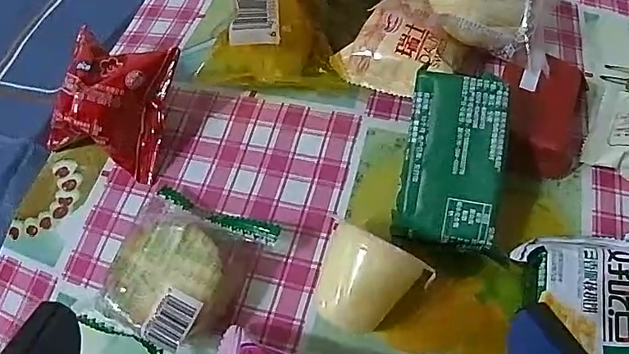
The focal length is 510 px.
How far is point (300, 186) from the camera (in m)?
0.238
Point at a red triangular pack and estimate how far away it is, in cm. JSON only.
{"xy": [115, 108], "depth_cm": 23.2}
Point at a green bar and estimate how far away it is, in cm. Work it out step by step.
Location: (455, 161)
Edge pixels: (442, 246), (464, 75)
Apparent size = sqrt((464 - 442)^2 + (246 - 75)^2) = 172 px
Actual size: about 7.0 cm
Distance = focal length * actual size / apparent size = 510 * 7.0 / 172 = 20.8 cm
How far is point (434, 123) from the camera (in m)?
0.199
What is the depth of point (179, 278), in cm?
19.7
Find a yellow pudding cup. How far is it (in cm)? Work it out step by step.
Location: (365, 280)
Edge pixels: (322, 262), (398, 304)
Apparent size = sqrt((398 - 322)^2 + (304 - 262)^2) = 87 px
Actual size: about 3.3 cm
Distance = focal length * actual size / apparent size = 510 * 3.3 / 87 = 19.3 cm
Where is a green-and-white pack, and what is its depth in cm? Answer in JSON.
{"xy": [599, 296], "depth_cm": 16.5}
